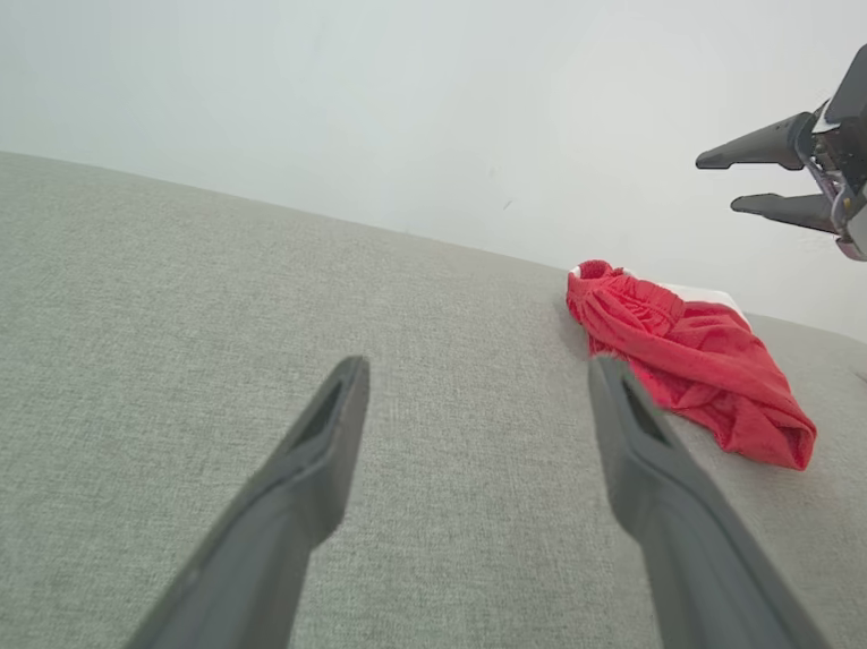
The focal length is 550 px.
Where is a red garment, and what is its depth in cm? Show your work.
Pixel: (700, 360)
Opposite edges: (571, 274), (814, 437)
Span in pixels = √((814 - 571)² + (437 - 274)²) = 293 px
True span ≈ 17.6 cm
Distance = focal length × true span / span in pixels = 550 × 17.6 / 293 = 33.0 cm
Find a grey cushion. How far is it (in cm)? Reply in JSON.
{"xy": [50, 332], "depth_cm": 24.2}
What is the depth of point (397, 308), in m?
0.340
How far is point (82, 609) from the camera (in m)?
0.164
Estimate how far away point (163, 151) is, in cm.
62.7
